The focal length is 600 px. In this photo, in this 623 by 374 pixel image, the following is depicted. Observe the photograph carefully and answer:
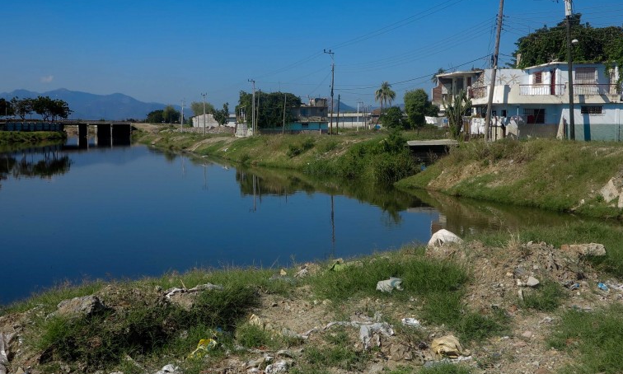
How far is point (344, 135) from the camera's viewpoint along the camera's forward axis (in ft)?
187

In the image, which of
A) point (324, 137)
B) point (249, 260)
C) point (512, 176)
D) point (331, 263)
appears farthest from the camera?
point (324, 137)

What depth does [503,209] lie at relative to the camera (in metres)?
26.5

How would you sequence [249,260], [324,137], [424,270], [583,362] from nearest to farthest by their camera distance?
1. [583,362]
2. [424,270]
3. [249,260]
4. [324,137]

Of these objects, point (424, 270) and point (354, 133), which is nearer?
point (424, 270)

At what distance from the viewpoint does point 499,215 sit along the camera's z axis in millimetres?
24786

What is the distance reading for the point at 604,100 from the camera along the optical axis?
37326 mm

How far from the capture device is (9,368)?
728 cm

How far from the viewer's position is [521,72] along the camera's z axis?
40239 millimetres

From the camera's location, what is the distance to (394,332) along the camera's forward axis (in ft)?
26.5

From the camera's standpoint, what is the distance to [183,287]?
9.88 metres

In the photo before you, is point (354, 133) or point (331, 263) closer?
point (331, 263)

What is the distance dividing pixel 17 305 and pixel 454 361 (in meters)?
7.64

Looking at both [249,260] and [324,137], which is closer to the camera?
[249,260]

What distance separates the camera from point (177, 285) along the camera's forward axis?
10.6 meters

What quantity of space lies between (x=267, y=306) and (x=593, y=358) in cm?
479

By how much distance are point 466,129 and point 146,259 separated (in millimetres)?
30346

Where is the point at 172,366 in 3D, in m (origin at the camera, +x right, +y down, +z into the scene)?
(-1.68, 2.18, 7.24)

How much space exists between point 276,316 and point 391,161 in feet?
97.1

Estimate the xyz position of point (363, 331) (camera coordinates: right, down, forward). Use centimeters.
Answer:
(70, 196, 807)

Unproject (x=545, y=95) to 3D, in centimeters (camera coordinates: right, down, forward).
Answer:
(1490, -586, 3774)

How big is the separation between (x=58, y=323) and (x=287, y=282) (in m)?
4.22

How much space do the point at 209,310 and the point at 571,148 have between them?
2448cm
